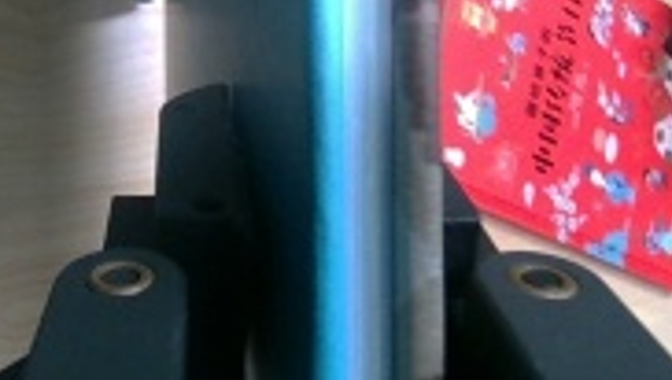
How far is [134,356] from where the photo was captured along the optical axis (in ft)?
0.205

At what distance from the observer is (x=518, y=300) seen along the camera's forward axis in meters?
0.076

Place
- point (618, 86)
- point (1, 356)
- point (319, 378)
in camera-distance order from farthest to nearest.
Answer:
point (618, 86) → point (1, 356) → point (319, 378)

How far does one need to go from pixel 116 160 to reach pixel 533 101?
0.250 metres

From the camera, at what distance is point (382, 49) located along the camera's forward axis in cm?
6.9

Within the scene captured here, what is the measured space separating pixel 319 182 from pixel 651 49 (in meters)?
0.522

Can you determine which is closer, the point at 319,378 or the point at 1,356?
the point at 319,378

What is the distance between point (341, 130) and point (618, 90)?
487mm

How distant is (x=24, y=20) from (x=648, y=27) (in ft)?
1.305

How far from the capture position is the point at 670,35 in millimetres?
536

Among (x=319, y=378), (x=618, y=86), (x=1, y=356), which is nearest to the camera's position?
(x=319, y=378)

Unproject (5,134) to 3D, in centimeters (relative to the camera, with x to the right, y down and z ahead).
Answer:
(-13.2, -2.2, 30.4)

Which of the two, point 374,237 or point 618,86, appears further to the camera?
point 618,86

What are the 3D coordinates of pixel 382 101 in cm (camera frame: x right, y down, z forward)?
(0.4, -0.7, 6.9)

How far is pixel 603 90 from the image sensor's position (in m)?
0.513

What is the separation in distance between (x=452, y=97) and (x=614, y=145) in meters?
0.136

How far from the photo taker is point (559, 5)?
48.9 centimetres

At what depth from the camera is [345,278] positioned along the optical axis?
68mm

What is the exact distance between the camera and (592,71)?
50.7cm

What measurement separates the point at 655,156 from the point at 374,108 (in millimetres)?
514

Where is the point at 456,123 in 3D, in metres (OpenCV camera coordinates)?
(0.061, -0.036, 0.439)

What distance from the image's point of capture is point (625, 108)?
52.6 centimetres
